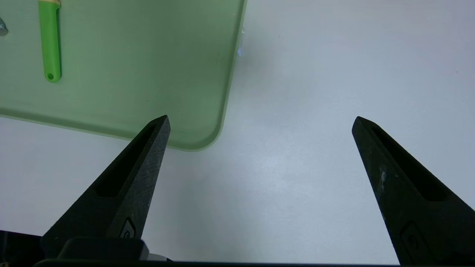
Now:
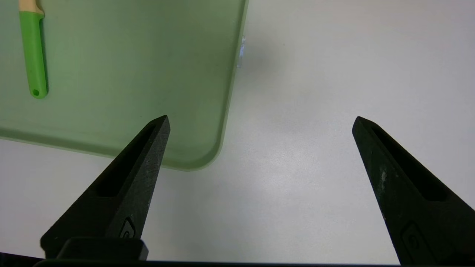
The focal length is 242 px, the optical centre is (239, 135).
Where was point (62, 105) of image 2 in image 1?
[74, 89]
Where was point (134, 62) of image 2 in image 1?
[143, 51]
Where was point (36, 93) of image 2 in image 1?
[51, 77]
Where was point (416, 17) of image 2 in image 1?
[396, 16]
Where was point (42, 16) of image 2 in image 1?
[59, 6]
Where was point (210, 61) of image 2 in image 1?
[212, 51]
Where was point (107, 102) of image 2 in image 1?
[117, 87]
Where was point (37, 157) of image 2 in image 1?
[48, 138]
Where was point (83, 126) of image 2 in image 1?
[93, 109]
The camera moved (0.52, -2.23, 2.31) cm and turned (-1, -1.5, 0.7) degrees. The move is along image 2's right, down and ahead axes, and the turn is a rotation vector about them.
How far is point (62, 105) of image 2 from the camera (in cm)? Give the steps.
Match in image 1: (74, 89)
Lens distortion: small
Corrected for the turn = (74, 89) rotated by (1, 1.5, -0.7) degrees = (82, 87)
Parallax in x = 82 - 62 = 20 px
Pixels from centre = 82 - 239 = -157 px
Depth = (focal length · move right - pixels from centre · move ahead) / parallax = (242 · 0.52 - (-157) · 2.31) / 20 = (125.84 - (-362.67)) / 20 = 488.51 / 20 = 24.4 cm
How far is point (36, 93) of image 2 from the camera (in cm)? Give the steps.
Match in image 1: (51, 77)
Lens distortion: small
Corrected for the turn = (51, 77) rotated by (1, 1.5, -0.7) degrees = (59, 76)
Parallax in x = 59 - 36 = 23 px
Pixels from centre = 59 - 239 = -180 px
Depth = (focal length · move right - pixels from centre · move ahead) / parallax = (242 · 0.52 - (-180) · 2.31) / 23 = (125.84 - (-415.8)) / 23 = 541.64 / 23 = 23.5 cm
